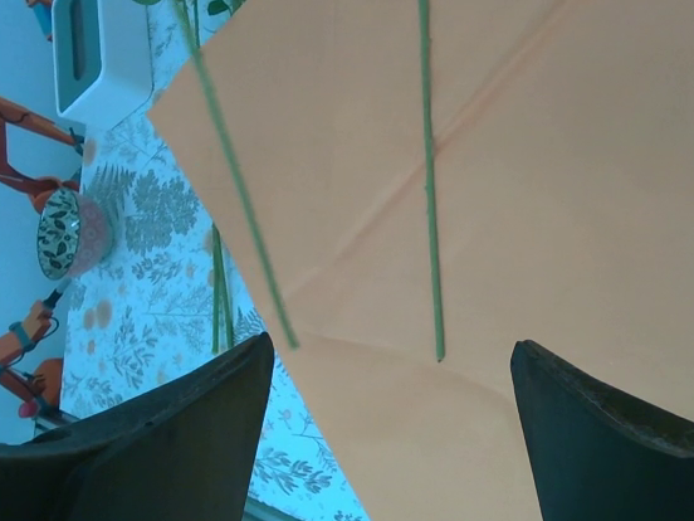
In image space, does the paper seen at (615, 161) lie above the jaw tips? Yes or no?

yes

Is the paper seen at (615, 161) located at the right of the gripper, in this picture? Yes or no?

yes

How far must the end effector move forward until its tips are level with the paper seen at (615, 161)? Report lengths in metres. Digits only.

0.179

